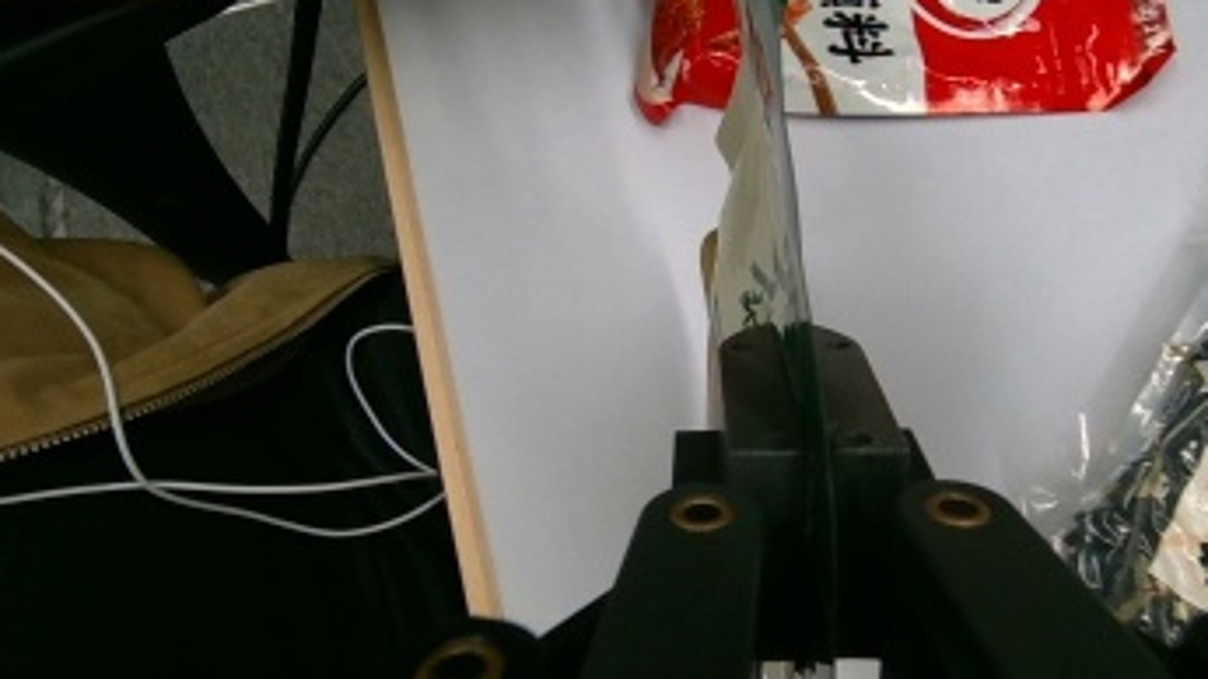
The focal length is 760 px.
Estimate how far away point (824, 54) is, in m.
0.297
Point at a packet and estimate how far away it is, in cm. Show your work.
Position in the image: (964, 12)
Opposite edges: (651, 18), (1165, 6)
Size in the image = sqrt((1165 - 651)**2 + (18 - 6)**2) = 514 px
Actual size ~ 20.8 cm
Depth = focal length * actual size / size in the image = 760 * 20.8 / 514 = 30.8 cm
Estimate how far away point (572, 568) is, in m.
0.257
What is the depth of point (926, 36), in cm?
30.7
